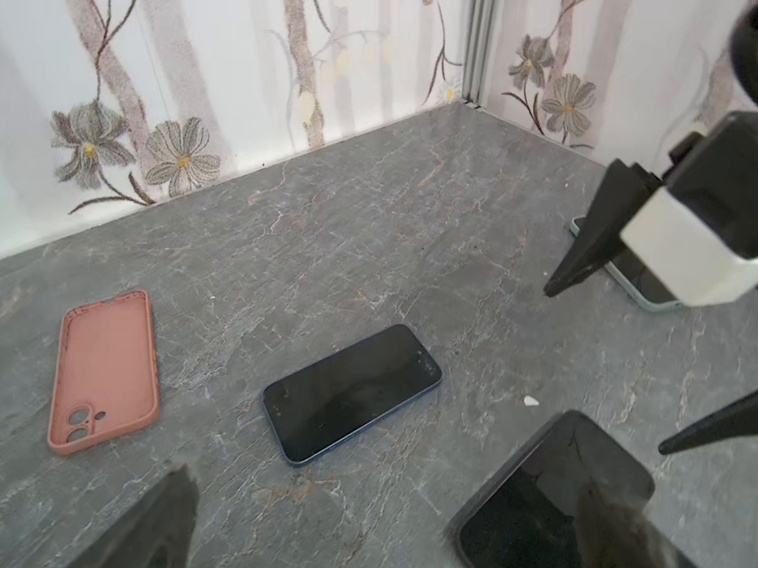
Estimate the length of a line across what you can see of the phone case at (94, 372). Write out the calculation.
Physical span ≈ 8.5 cm
Opposite edges: (56, 374), (156, 371)
Span in pixels = √((156 - 56)² + (374 - 371)²) = 100 px
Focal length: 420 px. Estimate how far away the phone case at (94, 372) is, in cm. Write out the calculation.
Depth = focal length · physical span / span in pixels = 420 · 8.5 / 100 = 35.7 cm
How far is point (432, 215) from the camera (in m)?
0.557
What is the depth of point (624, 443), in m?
0.339
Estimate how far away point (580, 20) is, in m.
0.709
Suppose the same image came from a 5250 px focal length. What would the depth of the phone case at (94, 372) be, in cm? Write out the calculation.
Depth = focal length · physical span / span in pixels = 5250 · 8.5 / 100 = 446.2 cm
